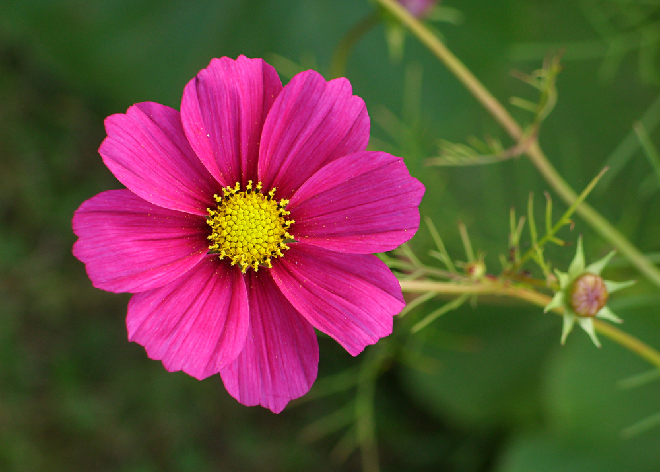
how long is the thing, the pink petal near (272, 350)
Answer: Maybe 27 millimeters.
What's the minimum gripper opening that fits around the cosmos flower near (249, 228)?
Answer: About 68 millimeters across.
I need the width of the flower disc florets near (249, 226).
Answer: Best guess: 18 millimeters.
